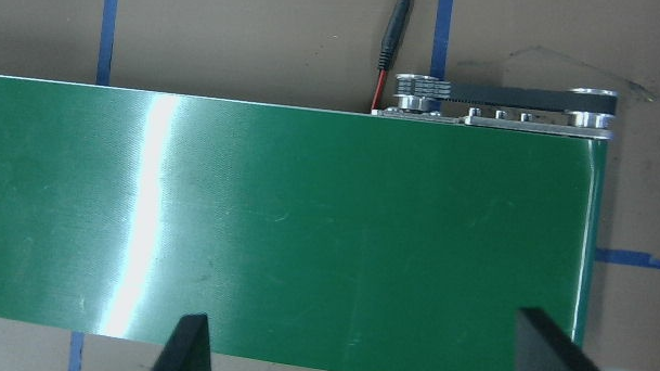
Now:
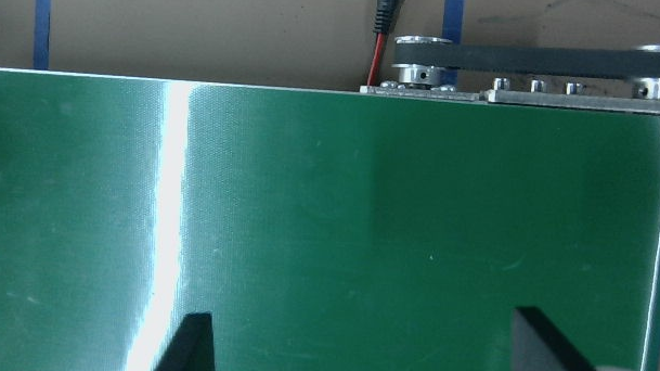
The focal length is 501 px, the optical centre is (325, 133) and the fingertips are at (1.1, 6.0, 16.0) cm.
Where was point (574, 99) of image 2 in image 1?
[526, 124]
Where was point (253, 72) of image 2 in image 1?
[280, 94]
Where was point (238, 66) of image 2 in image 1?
[269, 89]
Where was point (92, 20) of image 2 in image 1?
[148, 48]
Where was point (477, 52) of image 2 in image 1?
[458, 88]
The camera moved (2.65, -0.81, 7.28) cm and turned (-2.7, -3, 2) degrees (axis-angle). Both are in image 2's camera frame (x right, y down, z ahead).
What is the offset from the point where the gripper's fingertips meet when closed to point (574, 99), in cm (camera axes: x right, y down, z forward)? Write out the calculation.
In image 1: (526, 124)
Lens distortion: small
Corrected for the turn = (526, 124) rotated by (2.7, 3, -2) degrees = (557, 92)
Shift in x = 557 - 574 = -17 px
Pixels from centre = 557 - 325 = 232 px
Depth = (focal length * move right - pixels from centre * move ahead) / shift = (501 * 2.65 - 232 * 7.28) / (-17) = (1327.65 - 1688.96) / (-17) = -361.31 / (-17) = 21.3 cm
Right of the camera = (x - centre x) * depth / focal length = (574 - 325) * 21.3 / 501 = 10.6 cm
Down from the camera = (y - centre y) * depth / focal length = (99 - 133) * 21.3 / 501 = -1.4 cm
From the fingertips = (right, down, depth) - fingertips = (10.6, -1.4, 21.3) - (1.1, 6.0, 16.0) = (9.5, -7.4, 5.3) cm
Is that point where the fingertips would close? no
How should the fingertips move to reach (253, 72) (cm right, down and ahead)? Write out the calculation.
In image 1: (280, 94)
Lens distortion: small
Corrected for the turn = (280, 94) rotated by (2.7, 3, -2) degrees = (304, 71)
Shift in x = 304 - 253 = 51 px
Pixels from centre = 304 - 325 = -21 px
Depth = (focal length * move right - pixels from centre * move ahead) / shift = (501 * 2.65 - (-21) * 7.28) / 51 = (1327.65 - (-152.88)) / 51 = 1480.53 / 51 = 29.0 cm
Right of the camera = (x - centre x) * depth / focal length = (253 - 325) * 29.0 / 501 = -4.2 cm
Down from the camera = (y - centre y) * depth / focal length = (72 - 133) * 29.0 / 501 = -3.5 cm
From the fingertips = (right, down, depth) - fingertips = (-4.2, -3.5, 29.0) - (1.1, 6.0, 16.0) = (-5.3, -9.5, 13.0) cm
Is that point where the fingertips would close? no
